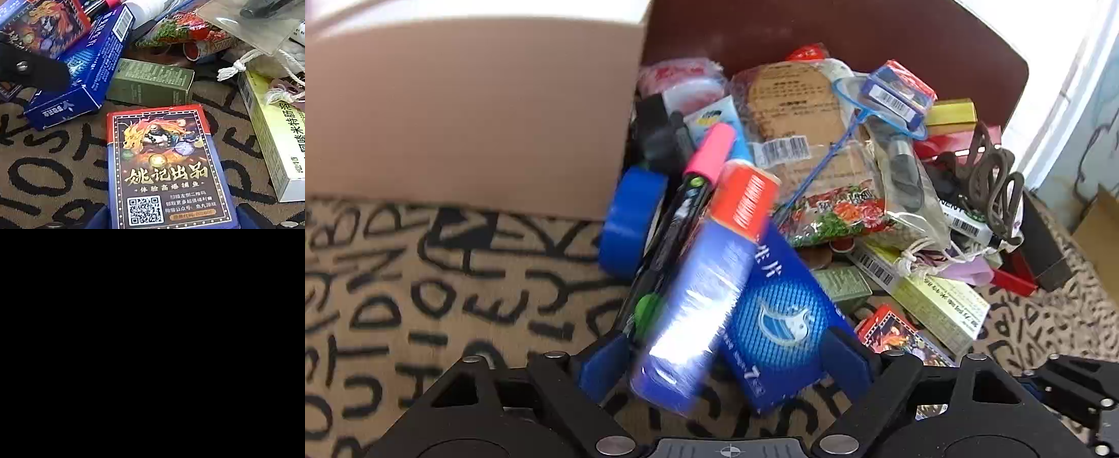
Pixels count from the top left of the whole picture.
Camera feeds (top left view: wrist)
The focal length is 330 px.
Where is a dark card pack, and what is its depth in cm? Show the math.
Location: (164, 179)
Opposite edges: (110, 188), (222, 172)
Span in the image = √((222 − 110)² + (188 − 172)²) = 113 px
Real span ≈ 4.6 cm
Distance = focal length × real span / span in the image = 330 × 4.6 / 113 = 13.4 cm
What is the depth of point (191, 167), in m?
0.136
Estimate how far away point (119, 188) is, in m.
0.129
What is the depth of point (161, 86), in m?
0.218
